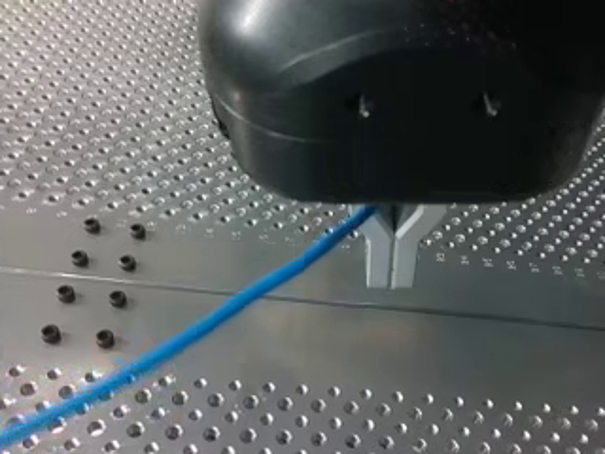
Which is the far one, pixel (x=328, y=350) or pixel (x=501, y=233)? pixel (x=501, y=233)
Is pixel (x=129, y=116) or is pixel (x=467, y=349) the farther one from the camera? pixel (x=129, y=116)
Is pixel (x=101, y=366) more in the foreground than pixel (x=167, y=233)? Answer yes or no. Yes
